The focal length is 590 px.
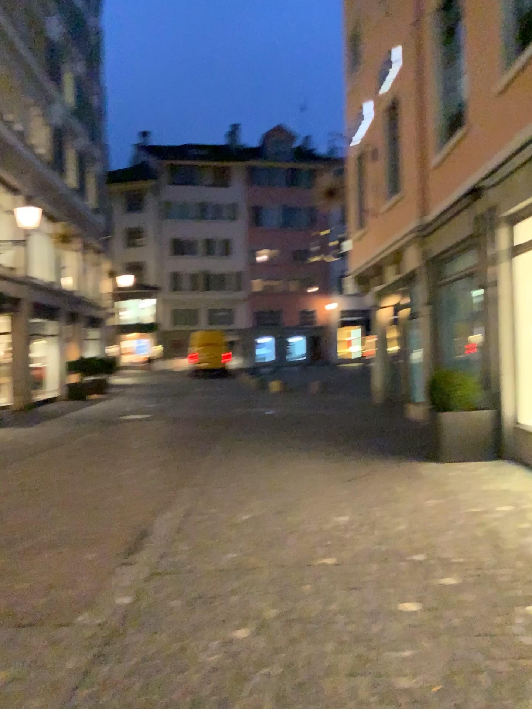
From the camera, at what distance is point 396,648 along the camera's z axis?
2586 millimetres

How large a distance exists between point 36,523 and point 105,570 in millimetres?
1221

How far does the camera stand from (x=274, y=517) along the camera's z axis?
4625 mm

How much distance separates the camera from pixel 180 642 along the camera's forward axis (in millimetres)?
2770

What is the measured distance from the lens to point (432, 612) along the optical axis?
9.57 ft

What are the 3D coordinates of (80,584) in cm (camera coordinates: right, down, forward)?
(-110, 142, 352)

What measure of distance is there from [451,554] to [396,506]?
106 centimetres

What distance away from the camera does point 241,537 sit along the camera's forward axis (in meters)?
4.23

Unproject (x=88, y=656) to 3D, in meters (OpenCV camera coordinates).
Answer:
(-0.80, 1.41, 2.68)

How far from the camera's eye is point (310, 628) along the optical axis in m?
2.81

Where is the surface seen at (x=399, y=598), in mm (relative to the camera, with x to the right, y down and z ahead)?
(704, 1321, 3084)

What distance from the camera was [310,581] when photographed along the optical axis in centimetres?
335

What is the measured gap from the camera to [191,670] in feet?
8.35

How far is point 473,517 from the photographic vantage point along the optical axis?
4.48 metres
